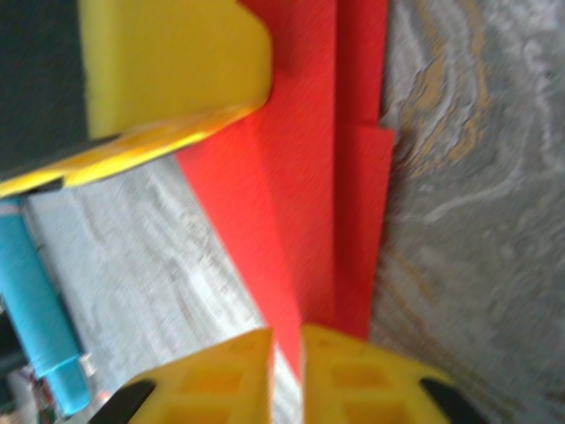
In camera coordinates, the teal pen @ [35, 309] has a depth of 266 millimeters.
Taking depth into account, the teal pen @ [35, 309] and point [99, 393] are 83 millimeters apart.
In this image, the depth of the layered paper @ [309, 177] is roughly 80 millimeters.
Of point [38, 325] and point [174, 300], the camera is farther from point [38, 325].
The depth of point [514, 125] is 62 millimeters.
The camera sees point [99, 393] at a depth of 271 millimeters.
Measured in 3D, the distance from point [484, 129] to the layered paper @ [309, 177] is 36 millimeters.
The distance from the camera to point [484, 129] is 65 millimeters.
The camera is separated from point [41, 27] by 51 millimeters.
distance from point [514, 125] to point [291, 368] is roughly 91 millimeters
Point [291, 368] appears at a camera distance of 110 millimeters.
